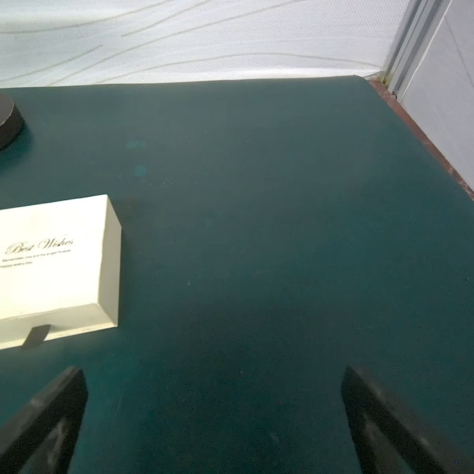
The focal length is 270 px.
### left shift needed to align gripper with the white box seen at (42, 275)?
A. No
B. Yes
B

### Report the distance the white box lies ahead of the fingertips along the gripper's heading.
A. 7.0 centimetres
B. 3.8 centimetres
A

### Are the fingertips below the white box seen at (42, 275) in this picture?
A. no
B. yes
B

